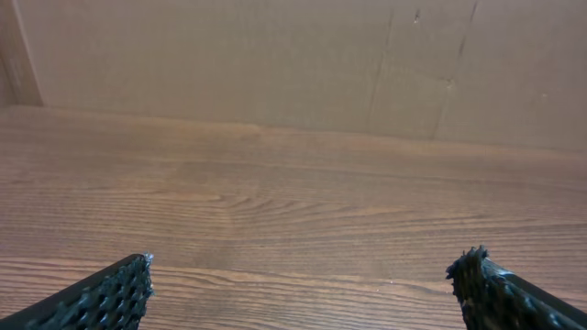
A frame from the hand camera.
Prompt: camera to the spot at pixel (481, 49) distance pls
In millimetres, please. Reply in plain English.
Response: Close to 550 mm.

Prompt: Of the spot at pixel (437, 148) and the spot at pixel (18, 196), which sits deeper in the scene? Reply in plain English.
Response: The farther one is the spot at pixel (437, 148).

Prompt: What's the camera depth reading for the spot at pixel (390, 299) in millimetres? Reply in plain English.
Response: 281 mm from the camera.

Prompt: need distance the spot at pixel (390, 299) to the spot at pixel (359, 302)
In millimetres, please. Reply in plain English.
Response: Best guess: 30 mm.

